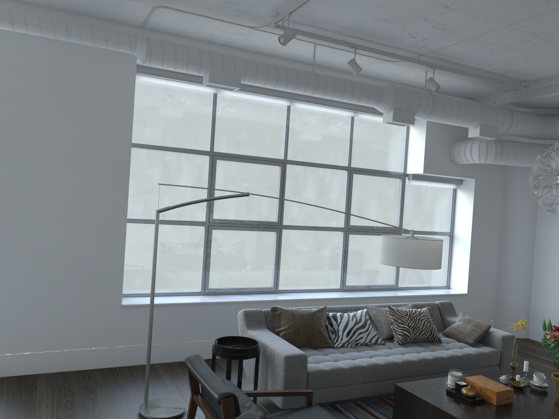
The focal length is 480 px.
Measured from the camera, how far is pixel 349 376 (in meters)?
3.80

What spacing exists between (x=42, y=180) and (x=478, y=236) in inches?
214

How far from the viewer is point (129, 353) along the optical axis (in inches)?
183

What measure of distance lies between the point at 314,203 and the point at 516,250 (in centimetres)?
1758

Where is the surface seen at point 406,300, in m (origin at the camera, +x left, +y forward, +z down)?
(-1.62, 6.16, 1.16)

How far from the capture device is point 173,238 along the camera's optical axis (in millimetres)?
19153

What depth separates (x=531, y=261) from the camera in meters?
6.74

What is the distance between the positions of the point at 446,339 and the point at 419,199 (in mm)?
23539

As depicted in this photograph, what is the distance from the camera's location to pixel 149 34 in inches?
182

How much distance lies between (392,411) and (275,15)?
11.2 feet

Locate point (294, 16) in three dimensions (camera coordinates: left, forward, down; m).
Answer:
(-0.13, 4.07, -1.62)

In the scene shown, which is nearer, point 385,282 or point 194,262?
point 194,262

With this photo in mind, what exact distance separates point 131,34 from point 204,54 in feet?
1.98

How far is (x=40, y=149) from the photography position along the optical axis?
425 centimetres

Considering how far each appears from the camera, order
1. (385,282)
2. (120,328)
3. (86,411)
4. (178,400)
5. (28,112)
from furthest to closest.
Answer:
(385,282) → (120,328) → (28,112) → (178,400) → (86,411)

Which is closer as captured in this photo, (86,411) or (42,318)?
(86,411)

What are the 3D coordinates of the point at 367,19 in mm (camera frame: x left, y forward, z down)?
(-735, 4034, -1581)

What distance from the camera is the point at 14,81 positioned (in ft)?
13.6

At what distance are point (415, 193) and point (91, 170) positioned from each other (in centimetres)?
2451

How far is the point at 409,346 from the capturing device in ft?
14.9

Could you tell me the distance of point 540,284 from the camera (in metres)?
6.63

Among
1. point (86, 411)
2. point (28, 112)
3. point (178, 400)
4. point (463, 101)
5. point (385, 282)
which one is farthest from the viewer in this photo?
point (385, 282)

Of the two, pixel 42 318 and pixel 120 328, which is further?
pixel 120 328
